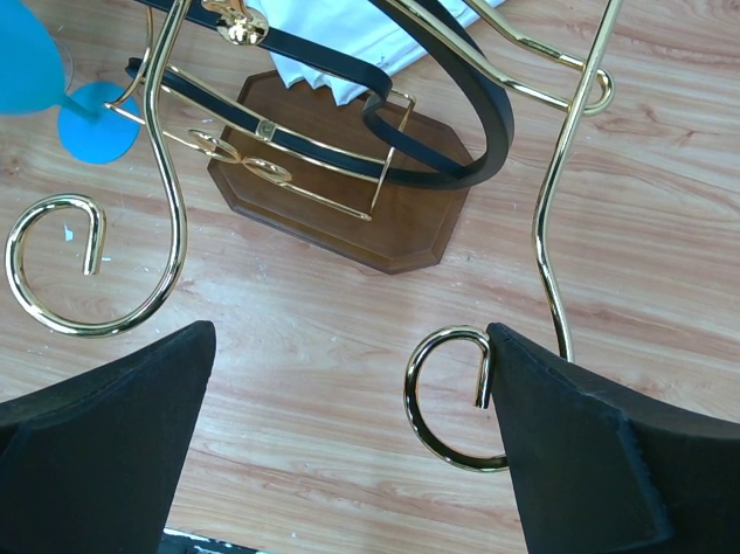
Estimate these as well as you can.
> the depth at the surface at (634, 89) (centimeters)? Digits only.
39.8
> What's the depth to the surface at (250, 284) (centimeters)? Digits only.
39.5
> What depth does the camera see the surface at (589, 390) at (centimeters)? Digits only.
8.9
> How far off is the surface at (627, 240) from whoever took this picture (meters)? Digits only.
0.391
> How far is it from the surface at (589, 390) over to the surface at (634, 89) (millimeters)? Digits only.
409
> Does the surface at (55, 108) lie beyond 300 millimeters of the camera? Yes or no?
yes
